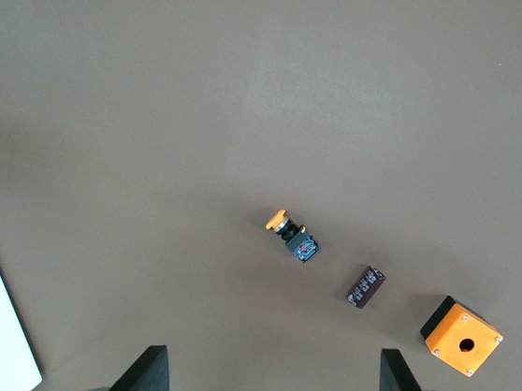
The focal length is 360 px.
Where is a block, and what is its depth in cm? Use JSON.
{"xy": [458, 336], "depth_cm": 50.9}
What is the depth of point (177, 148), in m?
0.540
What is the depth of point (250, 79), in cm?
51.5
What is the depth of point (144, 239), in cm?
57.2
